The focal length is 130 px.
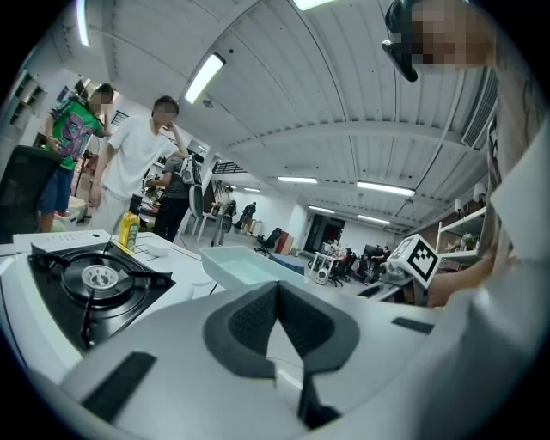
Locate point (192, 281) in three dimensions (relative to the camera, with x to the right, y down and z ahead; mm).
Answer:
(-264, 199, 348)

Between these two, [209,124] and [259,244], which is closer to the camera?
[209,124]

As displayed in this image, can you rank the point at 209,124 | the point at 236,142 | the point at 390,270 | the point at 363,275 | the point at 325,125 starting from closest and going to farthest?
the point at 390,270 < the point at 325,125 < the point at 209,124 < the point at 236,142 < the point at 363,275

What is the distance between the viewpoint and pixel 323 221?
5471mm

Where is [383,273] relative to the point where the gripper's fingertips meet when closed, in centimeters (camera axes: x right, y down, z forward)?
(19.8, 5.2, 8.6)

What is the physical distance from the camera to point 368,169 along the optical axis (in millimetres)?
2472

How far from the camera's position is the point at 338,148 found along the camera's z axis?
226.4cm

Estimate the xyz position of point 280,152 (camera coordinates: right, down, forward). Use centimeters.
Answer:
(11.7, -173.2, 316.7)

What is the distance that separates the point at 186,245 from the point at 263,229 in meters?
3.113

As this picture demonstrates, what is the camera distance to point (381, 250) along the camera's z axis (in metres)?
4.536

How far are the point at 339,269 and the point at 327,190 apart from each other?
2.677 meters

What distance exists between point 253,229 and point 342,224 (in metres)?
3.691

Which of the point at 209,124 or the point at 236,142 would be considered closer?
the point at 209,124

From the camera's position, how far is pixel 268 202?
17.228 feet

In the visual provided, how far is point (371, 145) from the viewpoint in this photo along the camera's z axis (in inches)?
71.58

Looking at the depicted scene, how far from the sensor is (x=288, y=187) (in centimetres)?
491.8

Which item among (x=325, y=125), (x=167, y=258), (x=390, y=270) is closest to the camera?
(x=390, y=270)

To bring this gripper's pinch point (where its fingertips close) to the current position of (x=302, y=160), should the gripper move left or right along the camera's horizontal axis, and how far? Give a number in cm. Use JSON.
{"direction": "right", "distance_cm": 69.1}

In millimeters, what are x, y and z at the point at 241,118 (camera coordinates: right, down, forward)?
(-731, -2109, 2268)

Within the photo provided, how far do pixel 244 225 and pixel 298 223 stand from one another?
2.181m

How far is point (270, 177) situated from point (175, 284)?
4928 mm

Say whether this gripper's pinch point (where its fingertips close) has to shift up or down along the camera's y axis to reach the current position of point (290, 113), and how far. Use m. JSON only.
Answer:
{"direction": "up", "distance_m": 1.848}

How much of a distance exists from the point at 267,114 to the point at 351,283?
561.8 cm

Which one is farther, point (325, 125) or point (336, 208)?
point (336, 208)

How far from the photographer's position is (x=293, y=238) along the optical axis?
5.177 m

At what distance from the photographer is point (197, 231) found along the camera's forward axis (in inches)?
146.01

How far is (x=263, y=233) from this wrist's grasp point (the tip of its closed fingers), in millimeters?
5166
